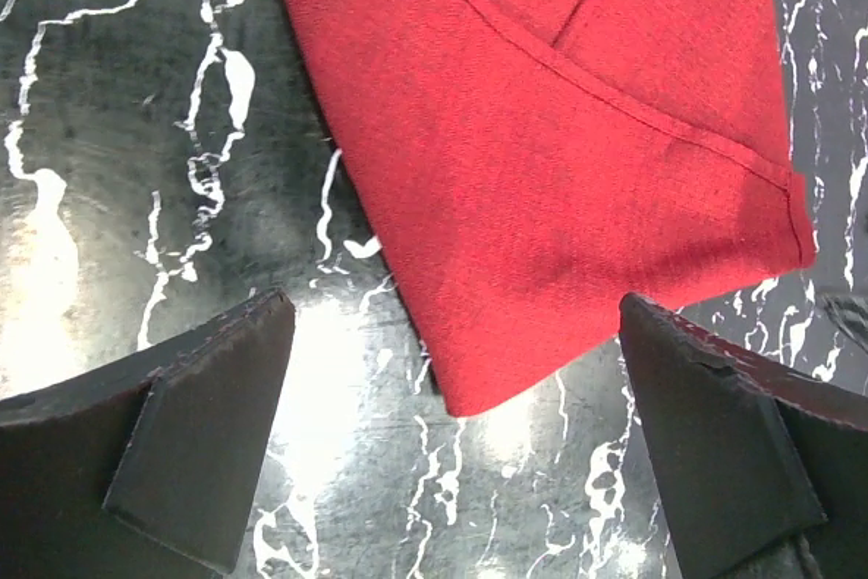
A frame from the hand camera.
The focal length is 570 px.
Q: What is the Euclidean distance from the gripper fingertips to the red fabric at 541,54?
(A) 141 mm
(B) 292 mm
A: (A)
